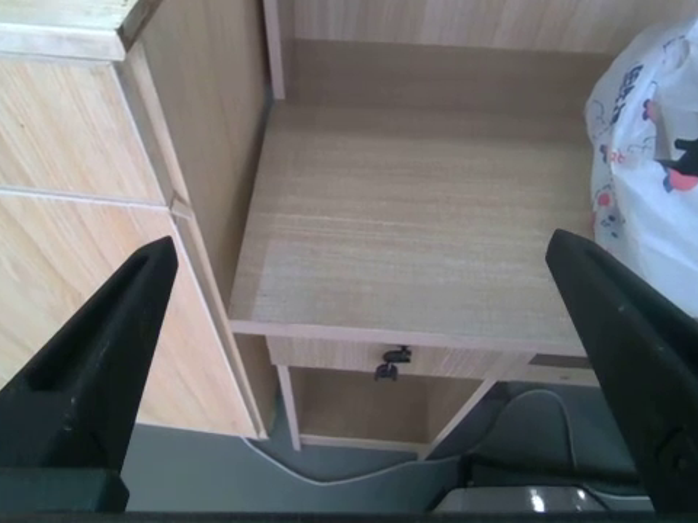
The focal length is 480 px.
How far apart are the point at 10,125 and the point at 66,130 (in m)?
0.038

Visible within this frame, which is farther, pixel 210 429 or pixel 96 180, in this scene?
pixel 210 429

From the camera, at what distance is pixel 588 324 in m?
0.115

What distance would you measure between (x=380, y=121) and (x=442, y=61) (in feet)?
0.505

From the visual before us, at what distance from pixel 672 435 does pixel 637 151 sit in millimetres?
400

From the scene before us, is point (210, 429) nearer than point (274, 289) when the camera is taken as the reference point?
No

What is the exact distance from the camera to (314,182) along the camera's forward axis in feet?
1.674

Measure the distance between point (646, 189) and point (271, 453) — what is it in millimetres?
853

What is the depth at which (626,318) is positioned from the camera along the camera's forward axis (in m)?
0.100

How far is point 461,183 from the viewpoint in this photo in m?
0.525

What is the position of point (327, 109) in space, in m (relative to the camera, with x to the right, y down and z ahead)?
(-0.026, -0.184, 0.578)

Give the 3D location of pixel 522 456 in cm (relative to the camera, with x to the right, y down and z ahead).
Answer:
(36.0, 40.9, 101.0)

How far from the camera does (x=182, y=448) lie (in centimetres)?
98.4

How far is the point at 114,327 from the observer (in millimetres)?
91

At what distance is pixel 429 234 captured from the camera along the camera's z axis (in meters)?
0.482

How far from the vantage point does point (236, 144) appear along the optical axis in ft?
1.566

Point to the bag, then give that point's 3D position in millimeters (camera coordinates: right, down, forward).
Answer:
(679, 189), at (254, -55, 383)

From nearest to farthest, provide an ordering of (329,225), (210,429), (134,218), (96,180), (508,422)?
(96,180)
(134,218)
(329,225)
(210,429)
(508,422)
